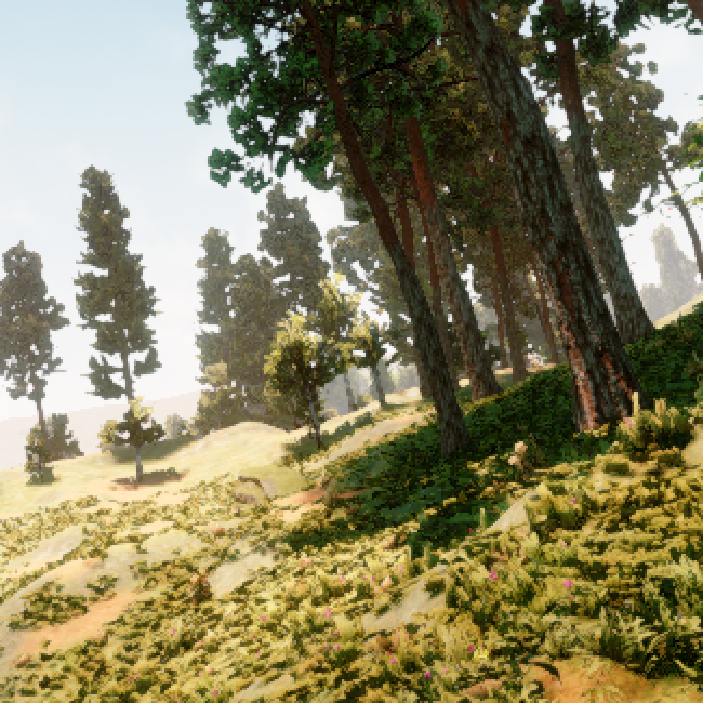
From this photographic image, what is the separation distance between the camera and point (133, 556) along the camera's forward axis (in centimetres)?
1874

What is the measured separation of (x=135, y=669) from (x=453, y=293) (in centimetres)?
2109

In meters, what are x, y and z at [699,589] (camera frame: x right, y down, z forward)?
(1.36, 0.93, 3.13)

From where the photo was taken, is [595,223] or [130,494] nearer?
[595,223]

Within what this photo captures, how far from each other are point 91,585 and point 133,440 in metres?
28.4

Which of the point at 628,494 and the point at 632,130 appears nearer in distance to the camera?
the point at 628,494

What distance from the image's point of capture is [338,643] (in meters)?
8.08

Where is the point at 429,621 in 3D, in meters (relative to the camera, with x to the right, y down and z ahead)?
(0.70, 2.66, 7.40)

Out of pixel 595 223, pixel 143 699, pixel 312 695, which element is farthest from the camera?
pixel 595 223

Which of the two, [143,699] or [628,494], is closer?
[628,494]

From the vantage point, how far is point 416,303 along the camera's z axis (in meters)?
19.4

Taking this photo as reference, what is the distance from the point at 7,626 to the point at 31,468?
103 ft

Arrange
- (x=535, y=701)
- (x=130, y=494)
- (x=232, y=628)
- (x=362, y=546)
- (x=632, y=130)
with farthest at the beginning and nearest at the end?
(x=632, y=130)
(x=130, y=494)
(x=362, y=546)
(x=232, y=628)
(x=535, y=701)

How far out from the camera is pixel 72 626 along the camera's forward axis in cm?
1550

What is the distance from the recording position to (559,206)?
16069 mm

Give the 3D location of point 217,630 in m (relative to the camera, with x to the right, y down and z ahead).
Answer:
(-2.66, 5.27, 13.53)

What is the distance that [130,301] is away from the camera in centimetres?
5523

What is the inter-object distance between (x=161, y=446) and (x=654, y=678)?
54.6 meters

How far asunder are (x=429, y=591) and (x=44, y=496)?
38.6 m

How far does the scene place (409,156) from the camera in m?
35.3

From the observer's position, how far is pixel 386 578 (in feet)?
36.3

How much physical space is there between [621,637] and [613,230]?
26611mm

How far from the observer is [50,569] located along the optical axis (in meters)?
19.2
